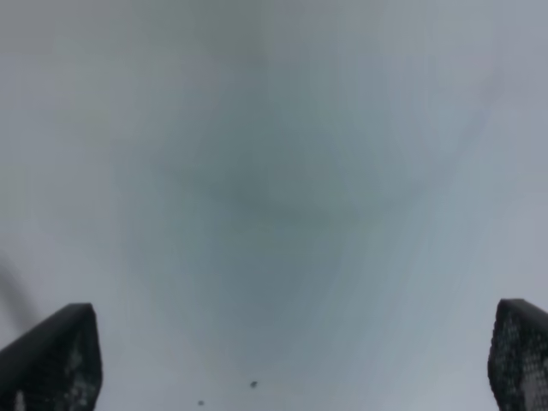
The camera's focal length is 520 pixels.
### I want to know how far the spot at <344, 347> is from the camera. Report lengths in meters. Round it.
The spot at <344, 347> sits about 0.28 m away.

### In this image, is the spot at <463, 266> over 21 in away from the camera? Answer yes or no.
No

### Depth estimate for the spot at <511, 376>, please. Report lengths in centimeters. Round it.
Looks like 12 cm.

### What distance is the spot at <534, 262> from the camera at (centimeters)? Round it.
The depth is 28 cm.

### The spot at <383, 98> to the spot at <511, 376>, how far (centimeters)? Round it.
Straight line: 19 cm.

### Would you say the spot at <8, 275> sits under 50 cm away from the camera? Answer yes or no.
Yes

